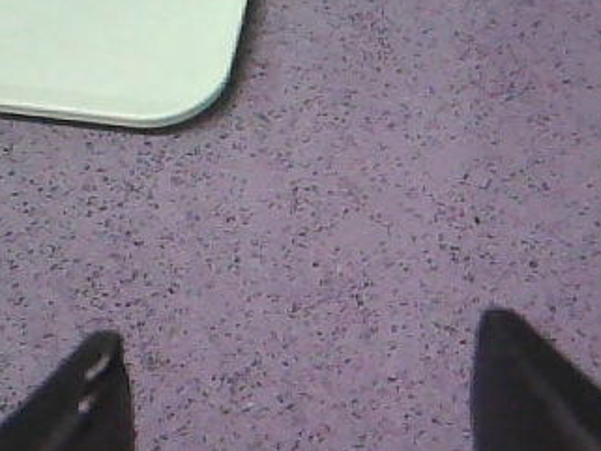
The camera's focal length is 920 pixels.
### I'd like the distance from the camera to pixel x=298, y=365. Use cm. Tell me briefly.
Looks like 33 centimetres.

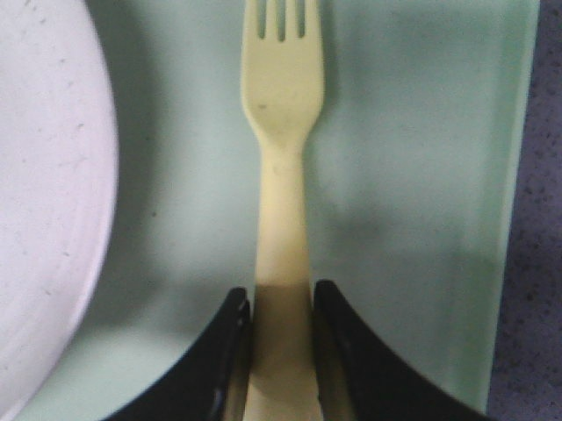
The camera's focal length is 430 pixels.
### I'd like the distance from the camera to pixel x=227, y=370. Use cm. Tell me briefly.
Looks like 8 centimetres.

